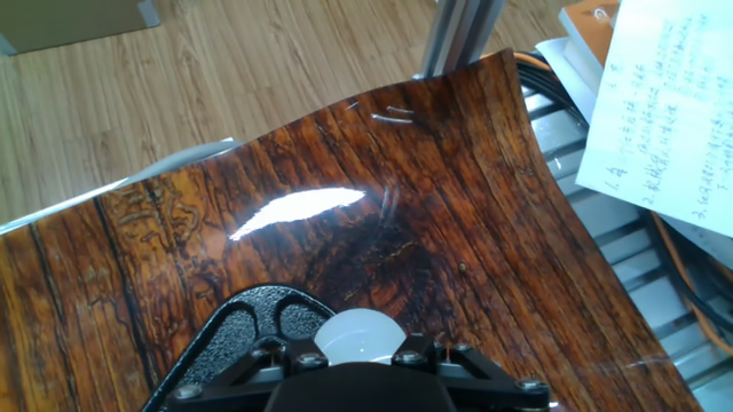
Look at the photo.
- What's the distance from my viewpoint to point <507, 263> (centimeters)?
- It's 40.2 cm away.
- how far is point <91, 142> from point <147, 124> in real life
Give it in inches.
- My estimate is 5.6 in.
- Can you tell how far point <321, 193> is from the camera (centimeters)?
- It's 41.0 cm away.
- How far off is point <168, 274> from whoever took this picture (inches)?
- Roughly 15.0 in.
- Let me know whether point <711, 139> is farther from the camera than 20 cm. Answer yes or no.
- Yes.
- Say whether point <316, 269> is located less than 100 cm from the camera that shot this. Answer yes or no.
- Yes.
